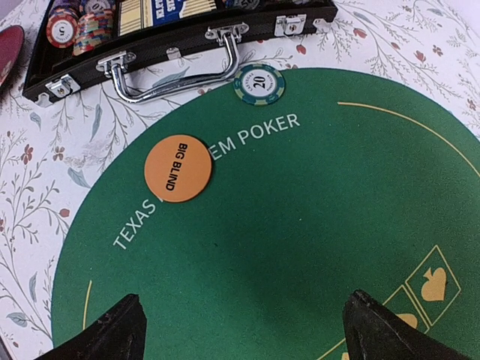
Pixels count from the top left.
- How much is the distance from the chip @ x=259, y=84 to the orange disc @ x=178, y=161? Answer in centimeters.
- 8.5 centimeters
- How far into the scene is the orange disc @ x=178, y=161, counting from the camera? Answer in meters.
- 0.175 meters
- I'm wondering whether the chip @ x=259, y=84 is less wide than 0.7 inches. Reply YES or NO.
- NO
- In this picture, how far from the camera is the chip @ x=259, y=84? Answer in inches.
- 7.4 inches
